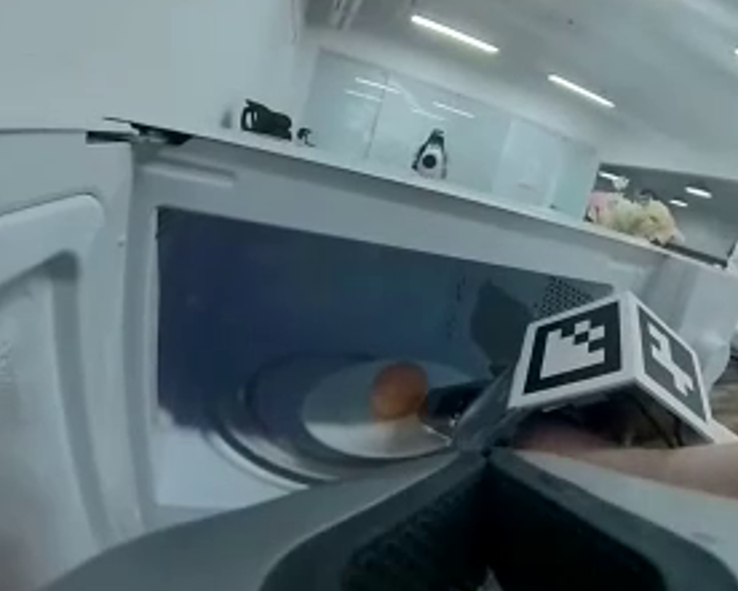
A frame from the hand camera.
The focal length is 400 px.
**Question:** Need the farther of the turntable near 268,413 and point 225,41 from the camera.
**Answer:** point 225,41

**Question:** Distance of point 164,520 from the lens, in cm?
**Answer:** 23.7cm

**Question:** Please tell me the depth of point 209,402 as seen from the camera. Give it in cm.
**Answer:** 33.6cm

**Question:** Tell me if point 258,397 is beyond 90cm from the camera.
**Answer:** no

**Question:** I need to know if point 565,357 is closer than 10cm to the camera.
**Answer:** no

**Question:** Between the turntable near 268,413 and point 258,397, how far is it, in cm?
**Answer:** 2.2cm

